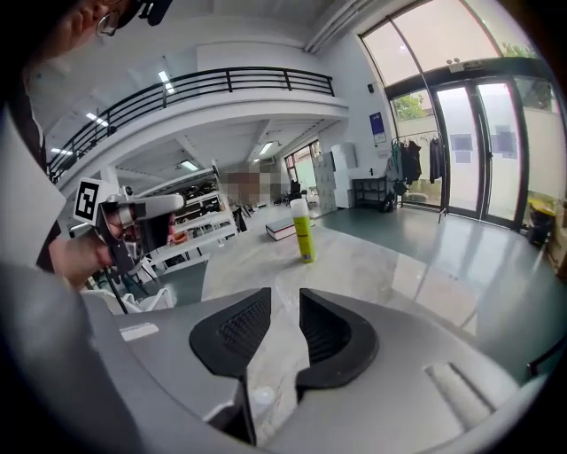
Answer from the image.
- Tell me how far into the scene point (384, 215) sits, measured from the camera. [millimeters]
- 2375 millimeters
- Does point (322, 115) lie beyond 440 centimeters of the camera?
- no
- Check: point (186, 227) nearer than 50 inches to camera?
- no
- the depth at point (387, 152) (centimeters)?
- 224.2 centimeters
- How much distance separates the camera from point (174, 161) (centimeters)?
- 320.4 centimeters
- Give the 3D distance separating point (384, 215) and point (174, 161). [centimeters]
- 574.5 centimeters
